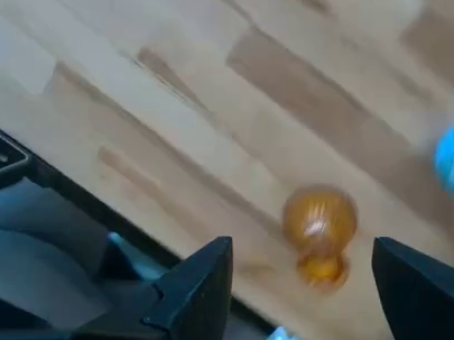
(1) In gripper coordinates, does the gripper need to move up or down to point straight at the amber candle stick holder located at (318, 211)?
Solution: down
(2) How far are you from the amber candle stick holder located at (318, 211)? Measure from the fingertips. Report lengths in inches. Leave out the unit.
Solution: 8.2
